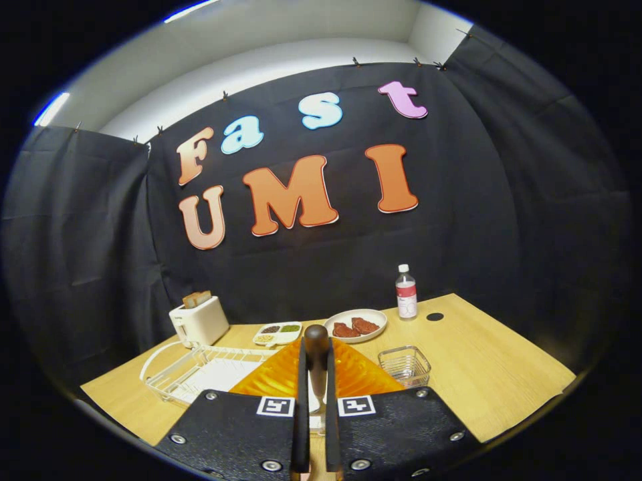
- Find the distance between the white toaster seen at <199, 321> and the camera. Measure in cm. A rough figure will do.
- 55 cm
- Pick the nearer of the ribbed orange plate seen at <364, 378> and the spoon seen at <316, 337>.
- The ribbed orange plate
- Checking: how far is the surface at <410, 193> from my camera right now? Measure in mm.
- 723 mm
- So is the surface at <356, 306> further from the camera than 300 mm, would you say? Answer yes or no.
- Yes
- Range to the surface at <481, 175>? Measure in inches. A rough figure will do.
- 26 in
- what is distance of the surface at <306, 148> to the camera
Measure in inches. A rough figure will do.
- 31 in
